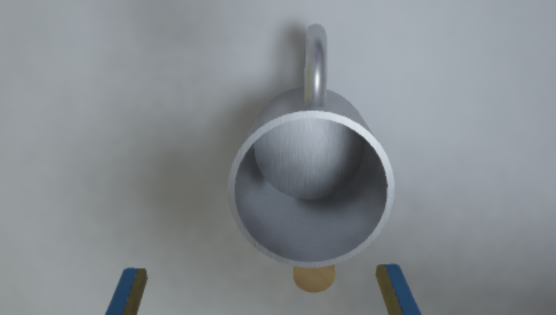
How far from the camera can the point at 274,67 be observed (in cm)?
26.6

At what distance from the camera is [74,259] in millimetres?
312

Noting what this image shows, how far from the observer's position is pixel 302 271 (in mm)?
240

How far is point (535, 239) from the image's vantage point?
28.7cm

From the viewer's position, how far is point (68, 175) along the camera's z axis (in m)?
0.293

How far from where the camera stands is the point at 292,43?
0.261 metres

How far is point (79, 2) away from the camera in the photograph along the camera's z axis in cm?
26.0

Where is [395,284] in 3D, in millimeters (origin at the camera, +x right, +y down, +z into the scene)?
(31, 34, 116)

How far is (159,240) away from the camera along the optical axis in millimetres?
302

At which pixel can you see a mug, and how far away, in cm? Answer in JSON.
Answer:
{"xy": [311, 174], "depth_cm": 27.8}
